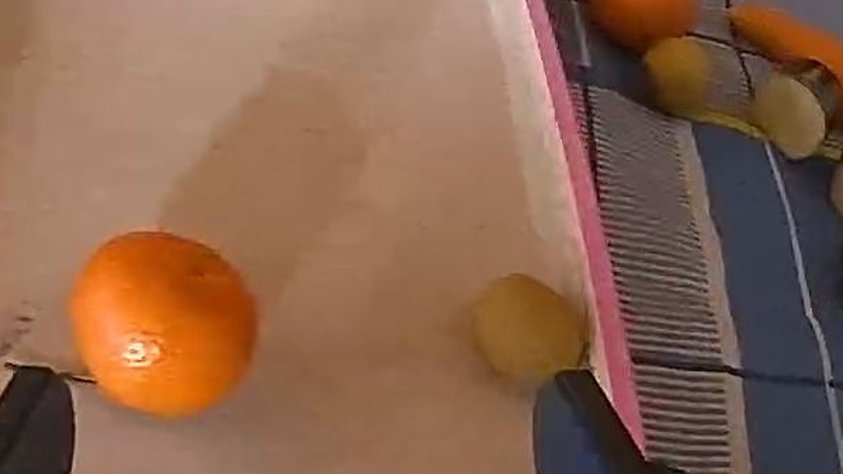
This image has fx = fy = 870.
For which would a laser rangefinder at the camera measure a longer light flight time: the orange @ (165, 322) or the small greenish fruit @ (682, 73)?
the small greenish fruit
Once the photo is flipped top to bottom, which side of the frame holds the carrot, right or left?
right
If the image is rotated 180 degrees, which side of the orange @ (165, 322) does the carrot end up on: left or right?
left
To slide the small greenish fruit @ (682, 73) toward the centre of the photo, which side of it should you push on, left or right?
right
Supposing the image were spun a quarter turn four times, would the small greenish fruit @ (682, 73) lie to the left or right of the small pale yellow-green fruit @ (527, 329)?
right
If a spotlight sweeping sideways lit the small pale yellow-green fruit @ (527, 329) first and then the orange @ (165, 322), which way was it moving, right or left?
left
